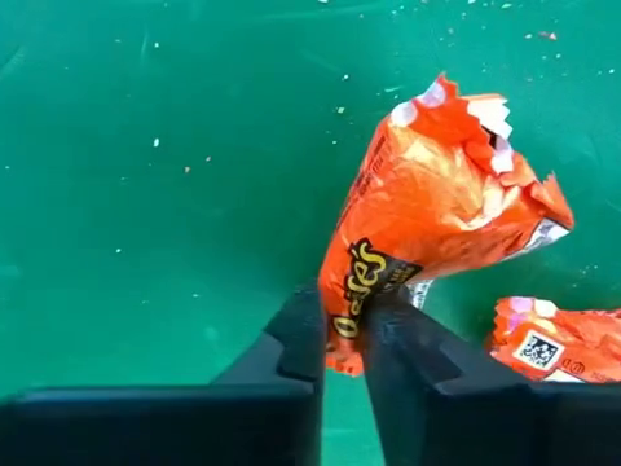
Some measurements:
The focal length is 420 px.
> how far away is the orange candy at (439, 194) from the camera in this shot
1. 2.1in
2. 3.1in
2
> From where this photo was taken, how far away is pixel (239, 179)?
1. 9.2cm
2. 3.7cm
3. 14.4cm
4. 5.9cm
1
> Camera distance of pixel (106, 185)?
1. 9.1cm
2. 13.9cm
1
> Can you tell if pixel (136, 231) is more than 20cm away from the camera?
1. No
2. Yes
1
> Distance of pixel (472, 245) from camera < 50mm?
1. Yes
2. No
2
